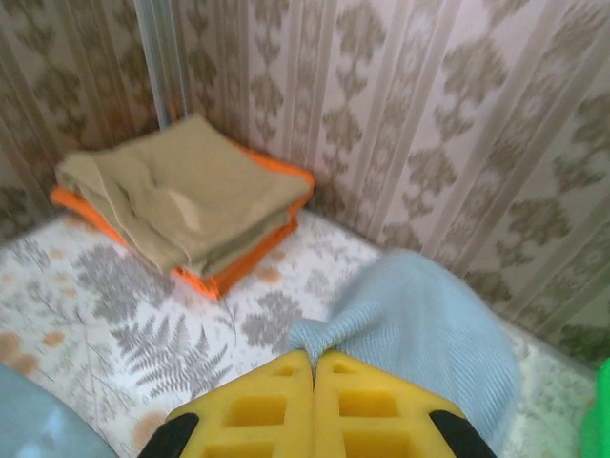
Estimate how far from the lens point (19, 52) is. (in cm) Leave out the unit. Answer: 48.8
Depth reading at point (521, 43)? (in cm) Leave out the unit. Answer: 35.6
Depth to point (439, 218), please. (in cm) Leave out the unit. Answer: 52.6
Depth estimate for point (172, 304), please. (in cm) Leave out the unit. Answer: 49.5
